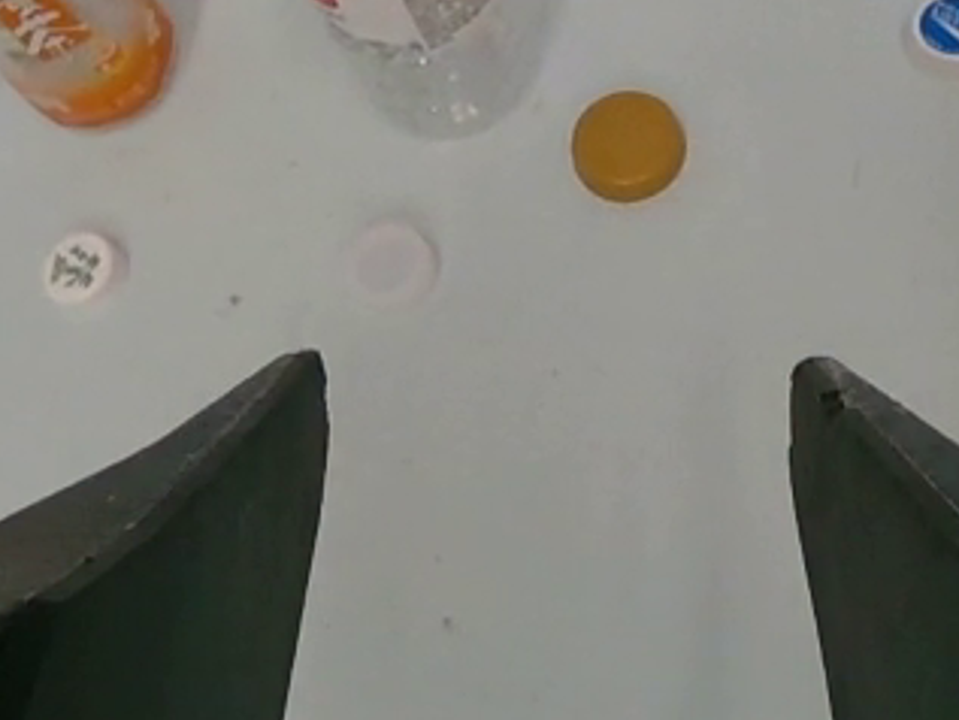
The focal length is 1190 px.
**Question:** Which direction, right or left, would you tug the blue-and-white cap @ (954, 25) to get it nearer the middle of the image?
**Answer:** left

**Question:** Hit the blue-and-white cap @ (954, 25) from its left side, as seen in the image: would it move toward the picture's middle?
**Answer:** no

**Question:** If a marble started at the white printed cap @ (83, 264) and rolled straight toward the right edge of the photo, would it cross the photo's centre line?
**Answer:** yes

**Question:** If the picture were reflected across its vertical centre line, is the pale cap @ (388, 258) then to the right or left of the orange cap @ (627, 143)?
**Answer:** right

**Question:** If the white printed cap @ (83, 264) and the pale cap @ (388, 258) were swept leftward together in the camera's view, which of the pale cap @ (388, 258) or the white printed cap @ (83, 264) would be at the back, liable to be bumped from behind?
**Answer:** the pale cap

